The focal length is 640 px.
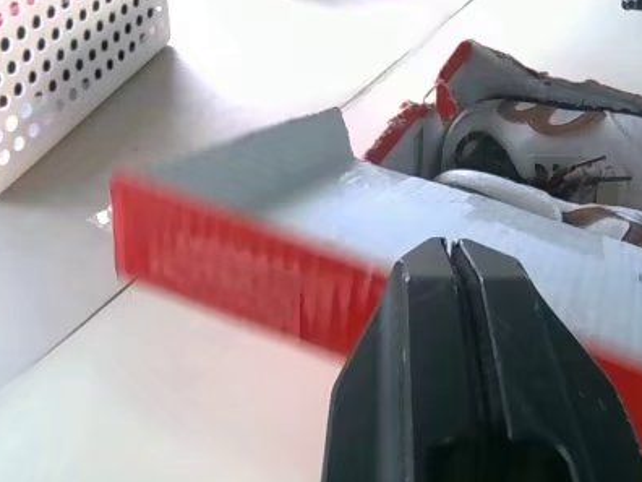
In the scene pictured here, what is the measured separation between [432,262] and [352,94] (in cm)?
36.9

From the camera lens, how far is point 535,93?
348mm

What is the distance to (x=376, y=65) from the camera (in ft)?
1.53

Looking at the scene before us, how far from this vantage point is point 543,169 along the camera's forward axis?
0.32 metres

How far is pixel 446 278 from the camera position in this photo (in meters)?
0.08

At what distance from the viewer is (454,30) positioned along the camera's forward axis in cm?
50.6

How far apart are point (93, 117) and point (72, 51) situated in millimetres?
48

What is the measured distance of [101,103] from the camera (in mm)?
424

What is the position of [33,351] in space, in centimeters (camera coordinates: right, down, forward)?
(-13.0, 5.0, 30.8)

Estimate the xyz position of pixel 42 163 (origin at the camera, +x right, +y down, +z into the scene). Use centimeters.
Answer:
(-15.8, -4.5, 38.4)

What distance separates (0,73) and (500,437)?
0.35m

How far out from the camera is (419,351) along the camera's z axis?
6.5 cm

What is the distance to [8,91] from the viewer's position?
1.138 feet

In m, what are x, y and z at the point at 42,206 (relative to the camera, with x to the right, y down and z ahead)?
(-0.148, -0.019, 0.360)

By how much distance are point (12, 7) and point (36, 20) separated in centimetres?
1.8

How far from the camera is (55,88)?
1.244 feet

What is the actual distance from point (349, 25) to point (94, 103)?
0.679ft
